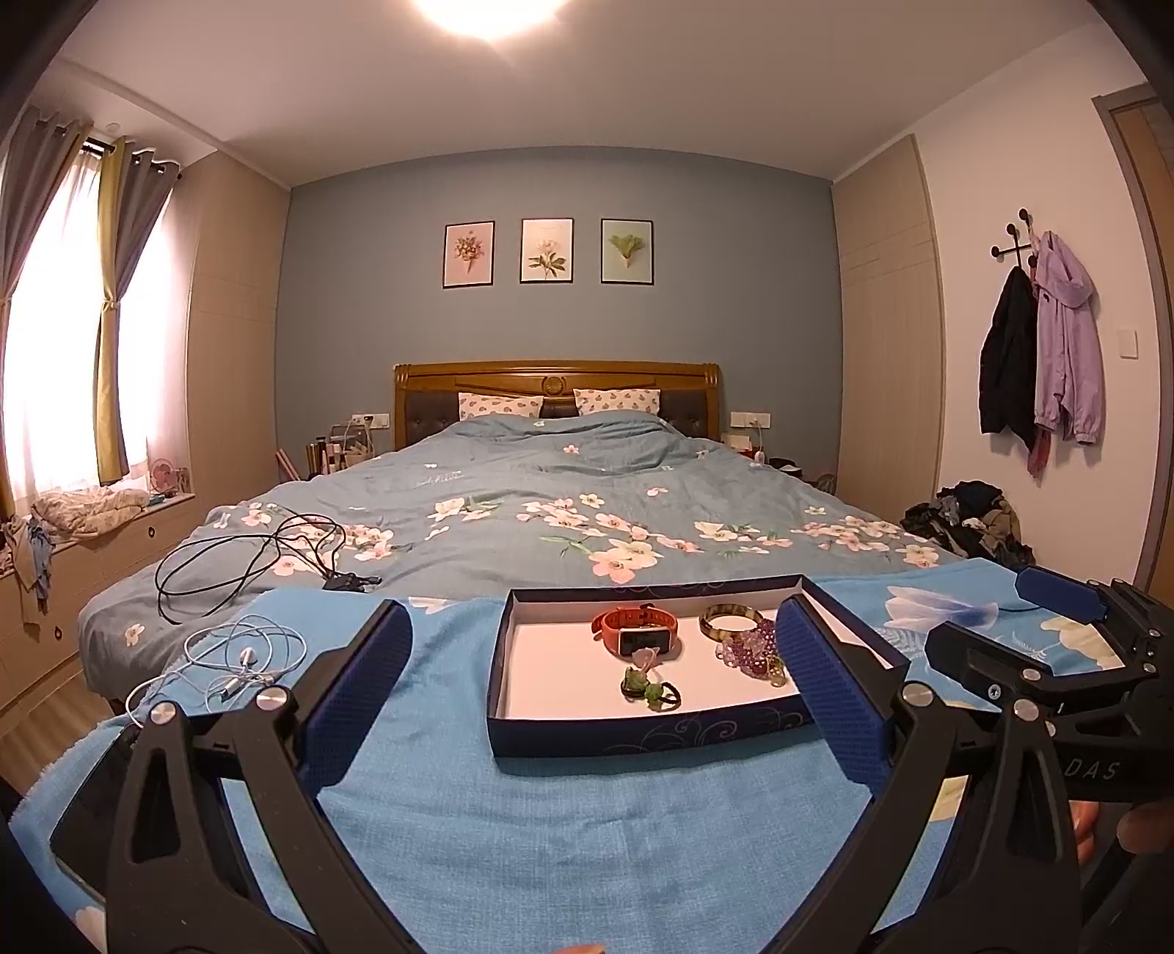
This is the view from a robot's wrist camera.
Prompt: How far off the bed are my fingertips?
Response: To bring its tips level with the bed, the hand must descend 15.0 centimetres.

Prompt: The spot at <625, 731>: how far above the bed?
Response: The spot at <625, 731> is 2.2 centimetres above the bed.

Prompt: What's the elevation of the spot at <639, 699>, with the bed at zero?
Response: Measured up from the bed, the spot at <639, 699> is at 0.0 centimetres.

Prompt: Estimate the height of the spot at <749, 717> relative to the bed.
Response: Relative to the bed, the height of the spot at <749, 717> is 2.2 centimetres.

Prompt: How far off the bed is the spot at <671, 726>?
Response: The spot at <671, 726> is 2.3 centimetres above the bed.

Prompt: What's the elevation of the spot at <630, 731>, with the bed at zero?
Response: Measured up from the bed, the spot at <630, 731> is at 2.2 centimetres.

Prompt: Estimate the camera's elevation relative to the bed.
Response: The camera is 20.6 centimetres above the bed.

